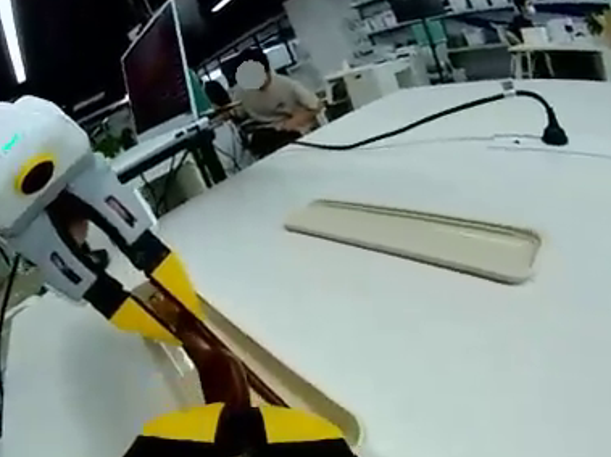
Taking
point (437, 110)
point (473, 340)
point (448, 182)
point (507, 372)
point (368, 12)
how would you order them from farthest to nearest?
point (368, 12) → point (437, 110) → point (448, 182) → point (473, 340) → point (507, 372)

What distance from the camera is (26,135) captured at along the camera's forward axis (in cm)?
11.9

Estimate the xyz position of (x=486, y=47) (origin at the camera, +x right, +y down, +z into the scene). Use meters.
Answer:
(2.532, -2.420, 3.640)

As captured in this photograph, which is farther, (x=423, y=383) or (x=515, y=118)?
(x=515, y=118)

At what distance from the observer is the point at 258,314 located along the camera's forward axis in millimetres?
228

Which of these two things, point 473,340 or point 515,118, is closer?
point 473,340

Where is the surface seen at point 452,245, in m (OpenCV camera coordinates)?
(0.106, 0.010, 0.228)

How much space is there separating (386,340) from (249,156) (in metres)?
1.991

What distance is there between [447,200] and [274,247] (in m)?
0.166

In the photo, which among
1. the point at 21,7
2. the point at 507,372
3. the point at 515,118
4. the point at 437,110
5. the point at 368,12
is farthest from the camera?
the point at 368,12

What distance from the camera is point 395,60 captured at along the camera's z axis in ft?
10.626

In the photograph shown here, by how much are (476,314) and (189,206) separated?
479 millimetres

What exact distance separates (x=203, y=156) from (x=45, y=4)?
330.8 centimetres

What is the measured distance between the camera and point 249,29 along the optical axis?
5.269 meters

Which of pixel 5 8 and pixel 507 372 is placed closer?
pixel 507 372

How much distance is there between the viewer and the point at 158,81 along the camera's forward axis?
0.589 meters

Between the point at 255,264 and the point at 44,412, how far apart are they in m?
0.222

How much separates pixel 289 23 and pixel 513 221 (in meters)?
6.175

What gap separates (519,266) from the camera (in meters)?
0.186

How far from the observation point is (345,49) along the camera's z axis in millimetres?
4962

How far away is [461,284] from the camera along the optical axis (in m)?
0.195

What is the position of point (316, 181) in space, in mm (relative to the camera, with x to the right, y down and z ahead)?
(16, -63, 447)

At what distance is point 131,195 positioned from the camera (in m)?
0.198
